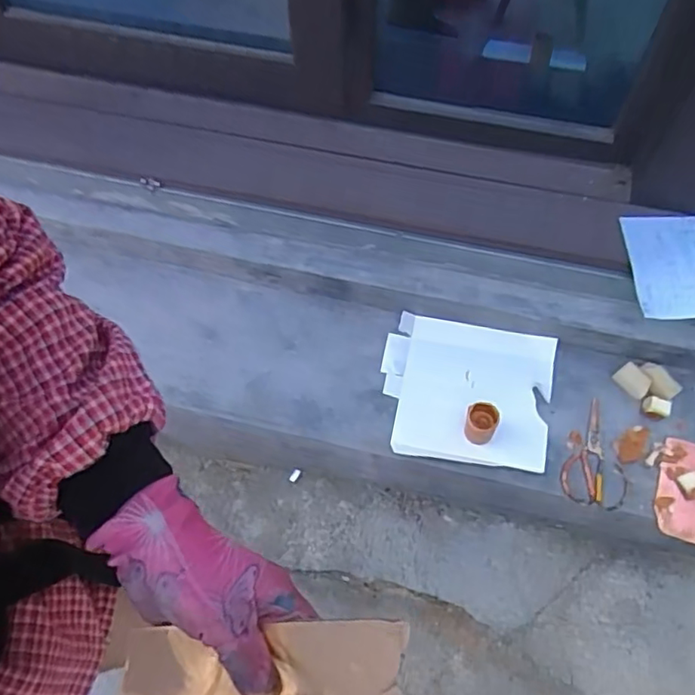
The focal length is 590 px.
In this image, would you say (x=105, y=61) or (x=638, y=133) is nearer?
(x=638, y=133)

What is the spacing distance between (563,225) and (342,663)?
98.0cm

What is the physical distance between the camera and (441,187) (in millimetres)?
1132

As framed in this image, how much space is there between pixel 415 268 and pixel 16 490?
92.9cm

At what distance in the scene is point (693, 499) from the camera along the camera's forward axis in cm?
99.3

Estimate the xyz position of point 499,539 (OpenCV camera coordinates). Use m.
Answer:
(0.306, 0.384, 1.158)

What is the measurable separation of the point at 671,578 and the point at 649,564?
0.149 ft

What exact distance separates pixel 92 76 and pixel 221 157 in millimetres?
306

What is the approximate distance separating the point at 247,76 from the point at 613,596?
1.22 meters

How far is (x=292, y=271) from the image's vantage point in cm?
114.0

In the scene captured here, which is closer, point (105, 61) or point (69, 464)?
point (69, 464)

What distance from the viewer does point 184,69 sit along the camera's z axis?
116.2cm

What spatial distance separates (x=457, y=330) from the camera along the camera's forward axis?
1.14 metres

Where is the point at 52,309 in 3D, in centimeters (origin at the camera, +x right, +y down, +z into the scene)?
(-16.0, -2.0, 33.0)

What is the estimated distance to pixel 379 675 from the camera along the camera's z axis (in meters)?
0.30

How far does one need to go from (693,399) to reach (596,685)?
1.851 feet

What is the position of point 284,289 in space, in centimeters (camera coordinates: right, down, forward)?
(-12.2, -11.3, 118.3)

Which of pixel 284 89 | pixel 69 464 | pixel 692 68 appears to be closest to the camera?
pixel 69 464

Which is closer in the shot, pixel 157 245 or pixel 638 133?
pixel 638 133

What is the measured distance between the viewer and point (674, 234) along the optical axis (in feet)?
3.43

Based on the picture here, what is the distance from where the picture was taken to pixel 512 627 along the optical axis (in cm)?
109.5

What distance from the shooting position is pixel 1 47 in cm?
120.3

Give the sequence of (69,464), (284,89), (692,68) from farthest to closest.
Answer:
1. (284,89)
2. (692,68)
3. (69,464)
